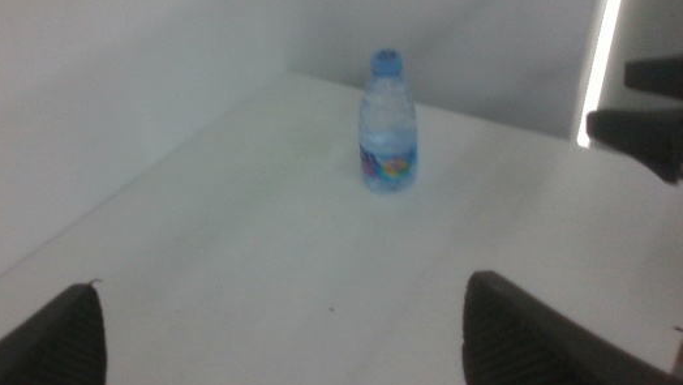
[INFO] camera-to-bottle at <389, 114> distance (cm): 61.5
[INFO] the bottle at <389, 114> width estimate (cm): 5.8
